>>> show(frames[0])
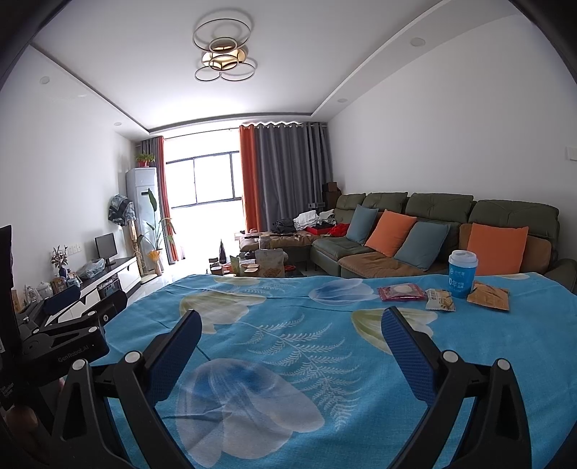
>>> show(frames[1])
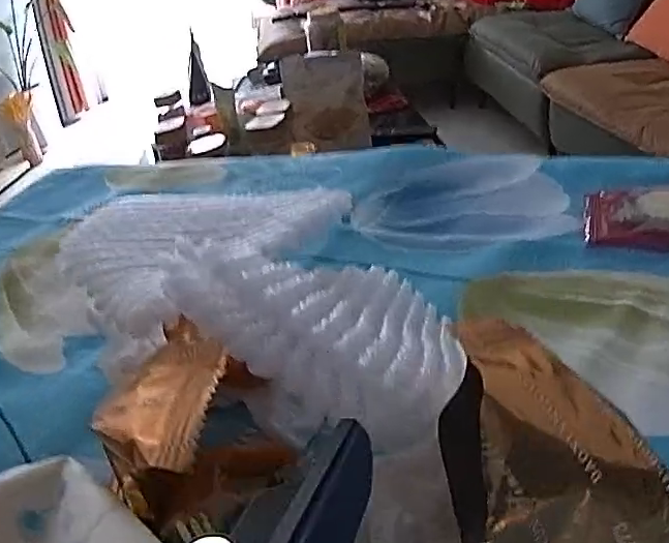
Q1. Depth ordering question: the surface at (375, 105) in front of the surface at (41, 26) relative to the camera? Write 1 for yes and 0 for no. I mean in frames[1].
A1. 1

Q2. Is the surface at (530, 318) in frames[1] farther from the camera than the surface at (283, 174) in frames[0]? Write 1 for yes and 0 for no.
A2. 0

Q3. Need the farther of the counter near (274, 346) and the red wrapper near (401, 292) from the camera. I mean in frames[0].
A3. red wrapper

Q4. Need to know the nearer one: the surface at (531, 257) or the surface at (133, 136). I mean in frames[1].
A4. surface at (531, 257)

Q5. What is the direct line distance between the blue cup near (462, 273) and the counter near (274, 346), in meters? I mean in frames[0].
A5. 0.32

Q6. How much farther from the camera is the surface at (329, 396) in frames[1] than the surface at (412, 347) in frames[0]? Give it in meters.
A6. 0.07

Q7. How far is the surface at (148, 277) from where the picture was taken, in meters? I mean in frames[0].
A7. 2.68

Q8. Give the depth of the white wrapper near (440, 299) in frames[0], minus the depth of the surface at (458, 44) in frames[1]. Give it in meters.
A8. -2.02

